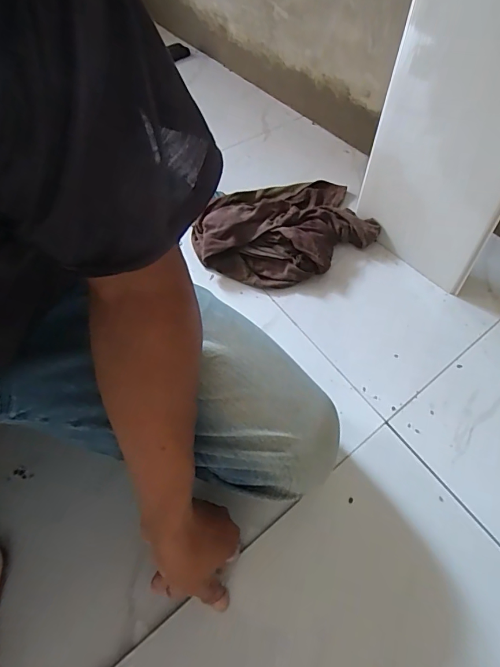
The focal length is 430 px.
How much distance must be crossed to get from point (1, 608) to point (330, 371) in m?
0.415

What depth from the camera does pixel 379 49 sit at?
25.62 inches

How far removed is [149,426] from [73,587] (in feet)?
0.792

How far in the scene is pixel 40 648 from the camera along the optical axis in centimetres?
47.3

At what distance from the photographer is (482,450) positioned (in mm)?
527

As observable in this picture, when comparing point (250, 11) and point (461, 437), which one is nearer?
point (461, 437)

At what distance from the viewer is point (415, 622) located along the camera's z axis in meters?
0.448

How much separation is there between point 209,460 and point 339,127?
745 millimetres

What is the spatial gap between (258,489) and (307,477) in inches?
2.02

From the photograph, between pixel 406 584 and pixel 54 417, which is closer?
pixel 54 417

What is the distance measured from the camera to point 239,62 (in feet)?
3.301

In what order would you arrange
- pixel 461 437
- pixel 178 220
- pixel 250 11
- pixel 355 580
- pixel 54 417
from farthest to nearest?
pixel 250 11 → pixel 461 437 → pixel 355 580 → pixel 54 417 → pixel 178 220

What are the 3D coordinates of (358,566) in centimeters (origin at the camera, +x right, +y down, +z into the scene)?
(11.5, 23.3, 48.0)

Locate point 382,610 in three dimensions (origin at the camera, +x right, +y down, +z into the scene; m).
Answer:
(0.132, 0.262, 0.459)

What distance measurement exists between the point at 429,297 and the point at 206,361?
0.397 metres

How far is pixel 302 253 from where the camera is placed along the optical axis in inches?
25.59

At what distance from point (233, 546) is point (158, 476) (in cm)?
12.1

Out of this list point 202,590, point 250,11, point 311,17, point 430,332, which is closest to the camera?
point 202,590

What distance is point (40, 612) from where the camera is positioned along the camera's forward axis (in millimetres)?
488

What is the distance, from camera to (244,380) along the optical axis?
41.2 cm

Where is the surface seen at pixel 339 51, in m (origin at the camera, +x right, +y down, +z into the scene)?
(0.169, -0.535, 0.725)

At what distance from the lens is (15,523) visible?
526 millimetres

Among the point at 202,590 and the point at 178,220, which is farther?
the point at 202,590
